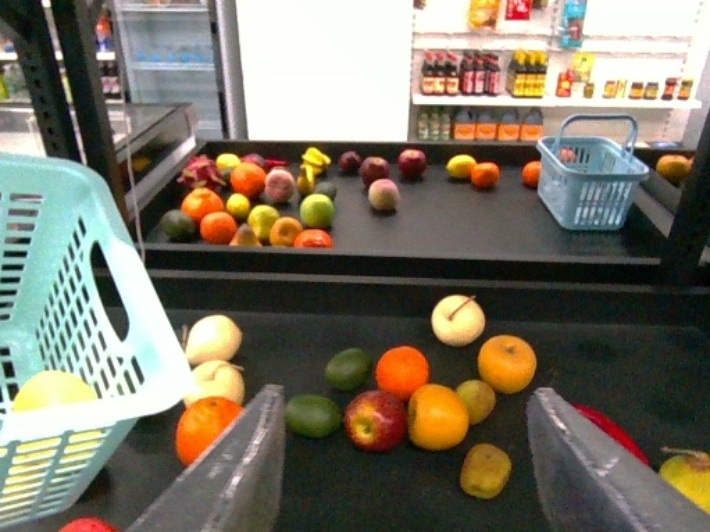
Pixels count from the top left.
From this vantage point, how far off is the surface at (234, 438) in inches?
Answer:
That's 3.2 inches.
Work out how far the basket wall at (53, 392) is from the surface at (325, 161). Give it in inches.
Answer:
The distance is about 50.9 inches.
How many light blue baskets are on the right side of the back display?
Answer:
There is one light blue basket there.
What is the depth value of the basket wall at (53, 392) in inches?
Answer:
Roughly 16.1 inches from the viewpoint.
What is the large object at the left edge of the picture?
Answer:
A pale green plastic basket
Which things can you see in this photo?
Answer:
There are baskets, assorted fruit on dark display surfaces, shelves of bottles and packets, and two blurry gripper fingers.
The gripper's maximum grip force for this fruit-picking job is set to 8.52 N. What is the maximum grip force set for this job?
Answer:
The maximum grip force is set to 8.52 N.
